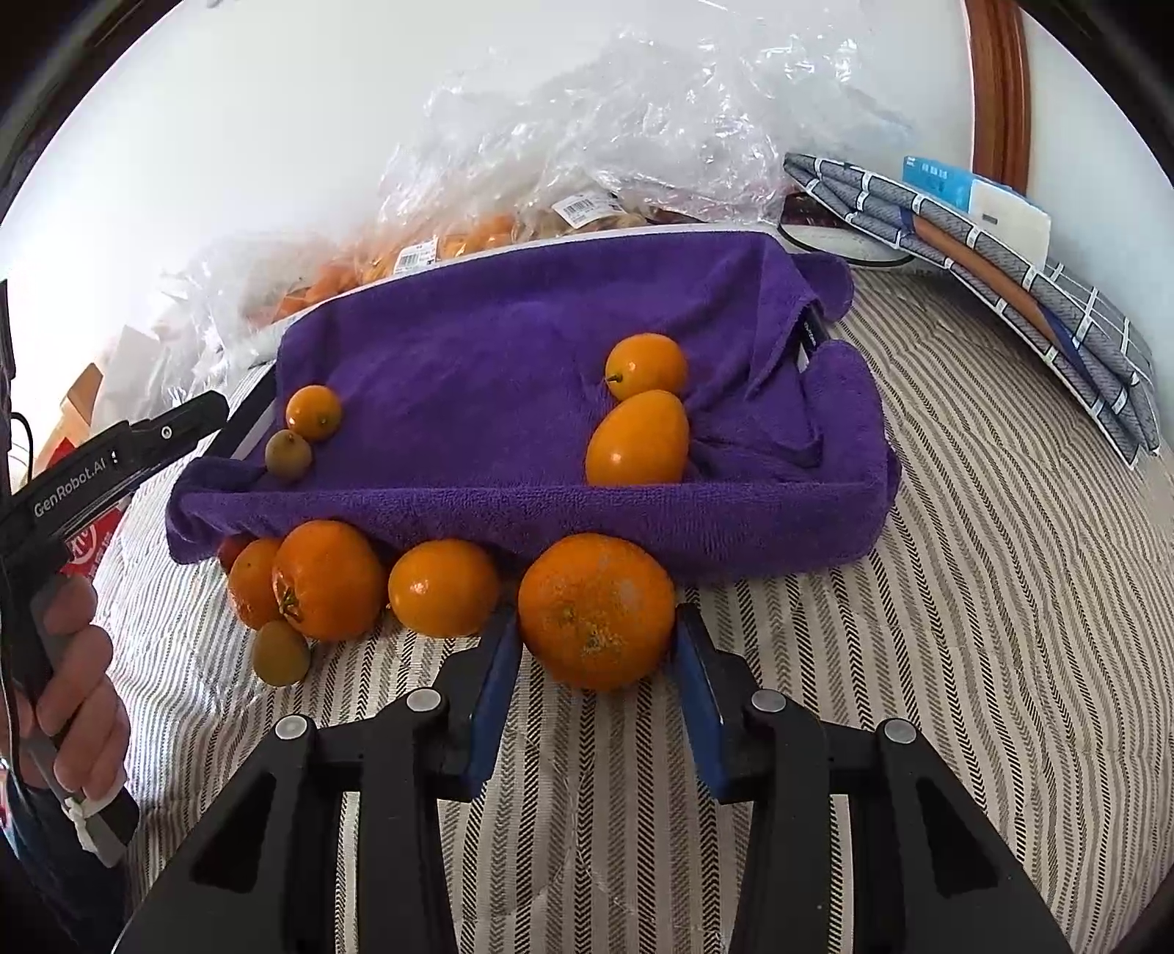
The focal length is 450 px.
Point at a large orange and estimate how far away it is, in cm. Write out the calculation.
Position in the image: (596, 604)
Edges: (518, 596), (672, 628)
Apparent size = √((672 - 518)² + (628 - 596)²) = 157 px
Real size ≈ 4.0 cm
Distance from the camera = focal length × real size / apparent size = 450 × 4.0 / 157 = 11.5 cm
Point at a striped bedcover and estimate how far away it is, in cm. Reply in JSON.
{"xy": [609, 849], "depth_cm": 9.1}
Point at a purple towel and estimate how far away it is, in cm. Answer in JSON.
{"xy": [467, 372], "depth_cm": 22.9}
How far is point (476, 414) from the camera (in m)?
0.205
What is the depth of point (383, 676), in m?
0.134
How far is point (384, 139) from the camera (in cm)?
31.2
